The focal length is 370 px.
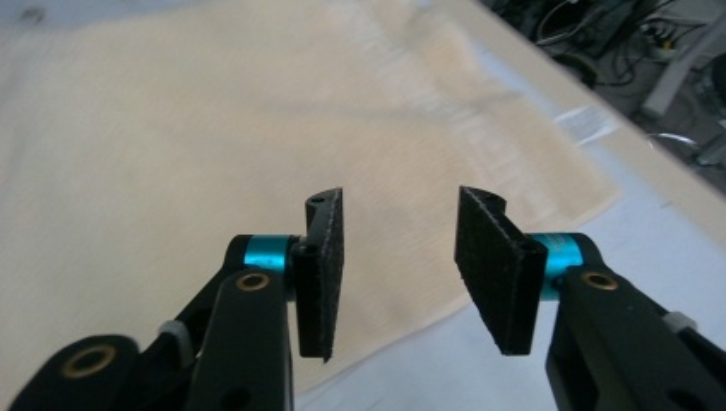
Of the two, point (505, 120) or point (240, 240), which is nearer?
point (240, 240)

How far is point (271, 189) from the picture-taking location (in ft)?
0.820

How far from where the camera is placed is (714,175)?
99.4 centimetres

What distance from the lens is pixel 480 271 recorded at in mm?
92

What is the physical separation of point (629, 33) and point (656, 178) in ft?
5.065

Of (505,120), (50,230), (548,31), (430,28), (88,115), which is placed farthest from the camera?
(548,31)

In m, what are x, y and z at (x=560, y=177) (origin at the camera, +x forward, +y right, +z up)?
(0.285, 0.153, 0.021)

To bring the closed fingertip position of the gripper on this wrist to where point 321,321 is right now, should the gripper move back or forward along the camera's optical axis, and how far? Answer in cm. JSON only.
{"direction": "back", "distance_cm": 3.6}

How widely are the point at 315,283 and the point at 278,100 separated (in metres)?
0.246

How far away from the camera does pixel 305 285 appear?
0.075 meters

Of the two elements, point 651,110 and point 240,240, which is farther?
point 651,110

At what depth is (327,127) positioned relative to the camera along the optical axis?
28.4 centimetres

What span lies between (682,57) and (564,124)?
156.7 centimetres

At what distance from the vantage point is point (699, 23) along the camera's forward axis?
4.802 ft

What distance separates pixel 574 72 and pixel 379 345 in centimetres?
152.9

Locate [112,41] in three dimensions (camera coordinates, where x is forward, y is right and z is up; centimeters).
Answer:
(30.9, -20.9, 13.6)

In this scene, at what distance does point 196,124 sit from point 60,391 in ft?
0.829

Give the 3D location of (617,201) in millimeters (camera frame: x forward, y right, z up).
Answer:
(279, 192, 3)

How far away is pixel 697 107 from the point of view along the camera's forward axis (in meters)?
1.338

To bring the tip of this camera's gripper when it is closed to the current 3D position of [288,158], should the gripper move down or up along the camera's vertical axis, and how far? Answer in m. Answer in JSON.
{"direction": "up", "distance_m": 0.040}

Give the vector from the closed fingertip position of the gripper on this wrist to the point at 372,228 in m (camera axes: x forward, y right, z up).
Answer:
(0.131, -0.002, -0.009)

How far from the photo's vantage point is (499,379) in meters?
0.204

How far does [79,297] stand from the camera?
7.93 inches

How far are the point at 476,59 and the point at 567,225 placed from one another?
0.179 meters

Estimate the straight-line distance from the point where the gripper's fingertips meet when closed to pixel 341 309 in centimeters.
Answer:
11.7

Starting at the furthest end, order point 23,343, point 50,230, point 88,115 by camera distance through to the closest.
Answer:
point 88,115
point 50,230
point 23,343

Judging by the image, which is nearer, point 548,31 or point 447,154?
point 447,154
